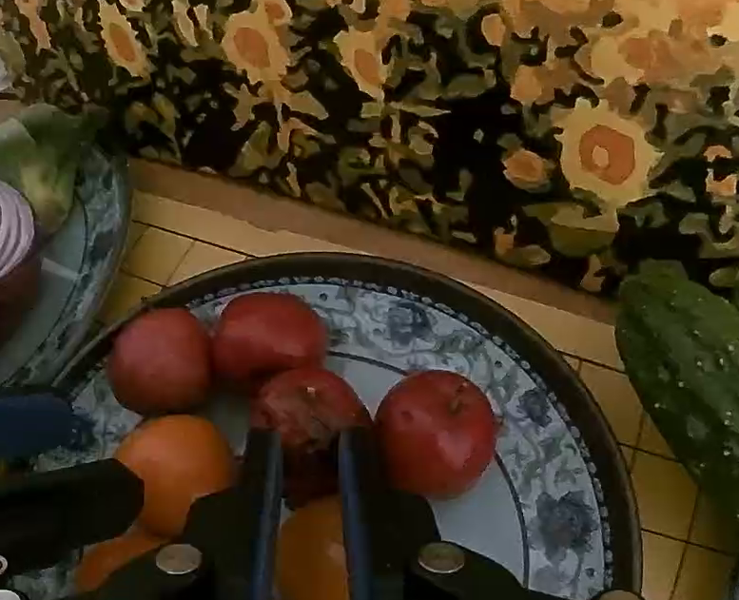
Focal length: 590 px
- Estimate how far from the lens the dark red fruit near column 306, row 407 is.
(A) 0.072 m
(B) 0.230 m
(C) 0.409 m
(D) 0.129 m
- D
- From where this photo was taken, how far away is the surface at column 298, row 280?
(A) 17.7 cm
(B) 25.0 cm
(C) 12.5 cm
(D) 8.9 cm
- A
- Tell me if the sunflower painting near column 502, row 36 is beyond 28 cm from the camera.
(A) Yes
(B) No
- B
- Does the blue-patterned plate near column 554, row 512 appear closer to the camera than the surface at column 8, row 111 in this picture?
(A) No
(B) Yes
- B
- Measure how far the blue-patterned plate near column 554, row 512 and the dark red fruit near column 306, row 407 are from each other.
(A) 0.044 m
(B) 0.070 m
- B
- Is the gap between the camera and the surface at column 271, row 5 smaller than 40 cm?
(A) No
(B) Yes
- B
